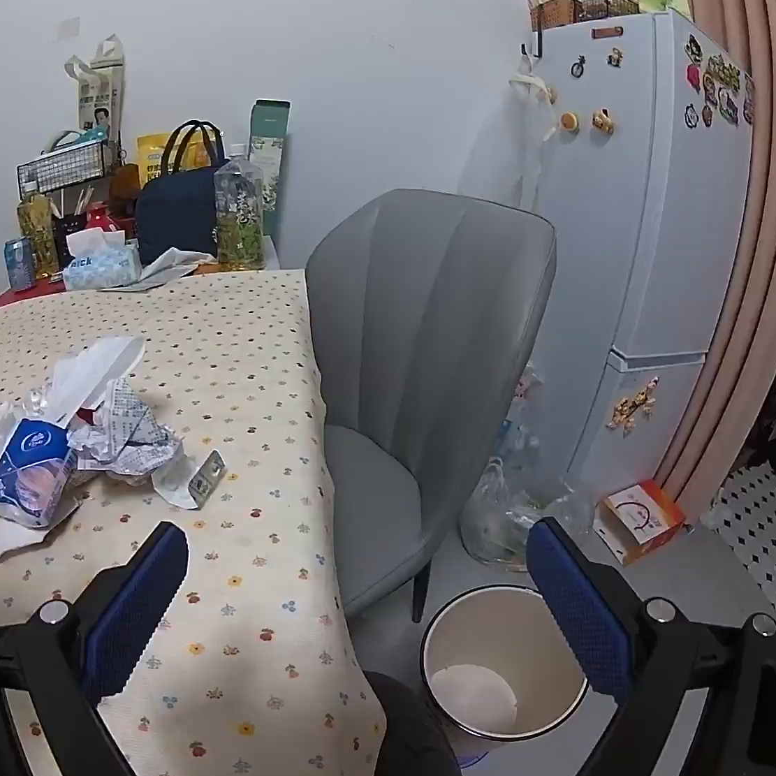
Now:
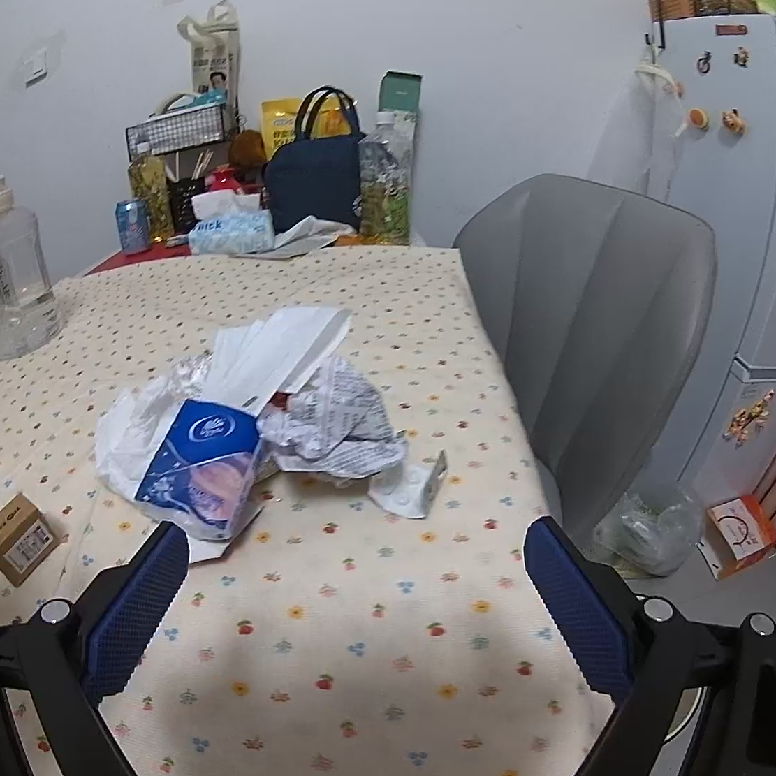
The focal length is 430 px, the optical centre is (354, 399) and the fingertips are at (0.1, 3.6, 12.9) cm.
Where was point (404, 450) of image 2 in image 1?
[173, 452]
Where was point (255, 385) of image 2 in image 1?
[68, 404]
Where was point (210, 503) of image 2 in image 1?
[29, 497]
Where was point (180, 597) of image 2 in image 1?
[15, 573]
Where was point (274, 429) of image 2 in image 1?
[79, 439]
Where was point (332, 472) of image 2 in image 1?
[119, 471]
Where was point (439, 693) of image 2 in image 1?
[190, 650]
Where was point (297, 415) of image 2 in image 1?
[97, 427]
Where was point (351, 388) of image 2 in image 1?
[126, 402]
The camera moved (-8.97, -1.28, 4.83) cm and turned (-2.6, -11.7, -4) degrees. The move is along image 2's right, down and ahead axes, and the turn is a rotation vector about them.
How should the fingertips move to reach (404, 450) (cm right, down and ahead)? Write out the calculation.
Match in image 1: (173, 452)
Lens distortion: too large to triangulate
Depth by eye ≈ 22.8 cm
Right of the camera = (x − centre x) × depth / focal length = (404 − 354) × 22.8 / 430 = 2.7 cm
Down from the camera = (y − centre y) × depth / focal length = (450 − 399) × 22.8 / 430 = 2.7 cm
From the fingertips = (right, down, depth) − fingertips = (2.7, 2.7, 22.8) − (0.1, 3.6, 12.9) = (2.6, -0.9, 9.9) cm
Would closing now pinch that exact spot? no
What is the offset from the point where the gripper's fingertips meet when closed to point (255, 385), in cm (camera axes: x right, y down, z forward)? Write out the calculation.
Match in image 1: (68, 404)
Lens distortion: too large to triangulate
Depth by eye ≈ 25.2 cm
Right of the camera = (x − centre x) × depth / focal length = (255 − 354) × 25.2 / 430 = -5.8 cm
Down from the camera = (y − centre y) × depth / focal length = (385 − 399) × 25.2 / 430 = -0.8 cm
From the fingertips = (right, down, depth) − fingertips = (-5.8, -0.8, 25.2) − (0.1, 3.6, 12.9) = (-5.9, -4.4, 12.3) cm
Would closing now pinch that exact spot? no
